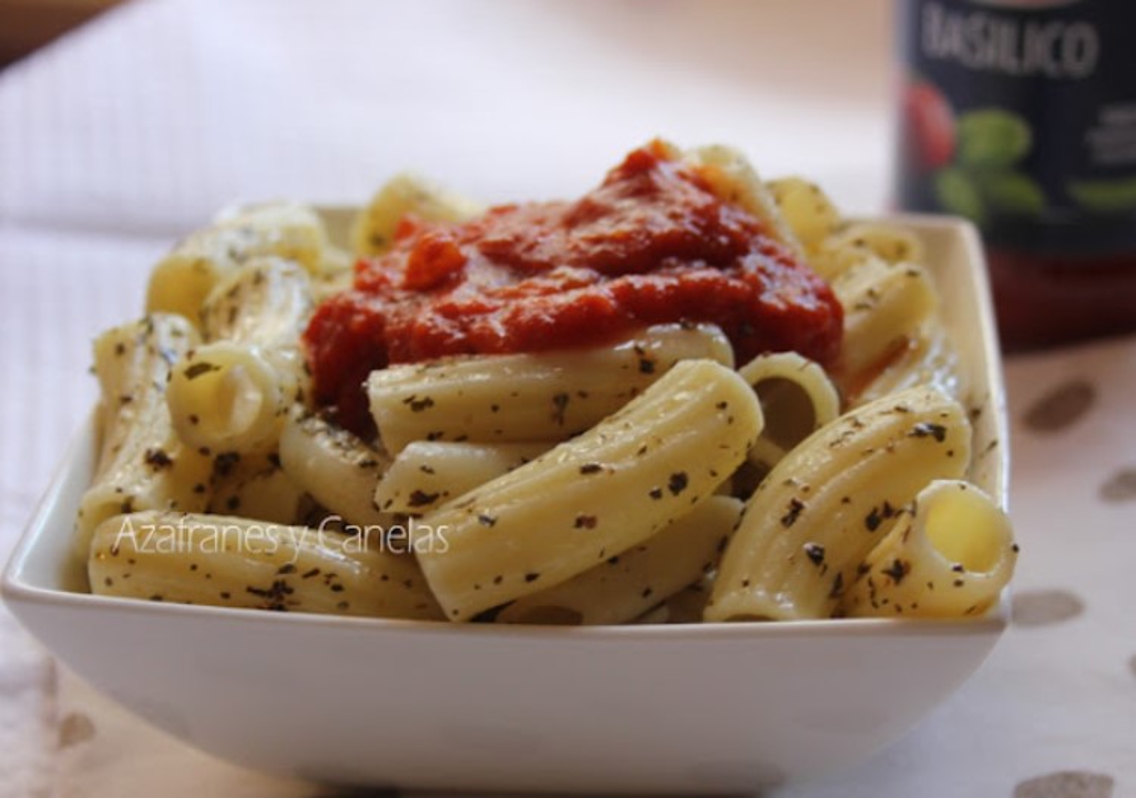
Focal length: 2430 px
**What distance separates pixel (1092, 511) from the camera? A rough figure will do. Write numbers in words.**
Four hundred eight millimetres

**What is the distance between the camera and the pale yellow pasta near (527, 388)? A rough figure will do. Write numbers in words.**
Three hundred twenty-six millimetres

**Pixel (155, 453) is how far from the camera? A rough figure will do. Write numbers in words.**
Three hundred thirty-seven millimetres

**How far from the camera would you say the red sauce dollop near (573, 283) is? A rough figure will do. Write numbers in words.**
Three hundred thirty-nine millimetres

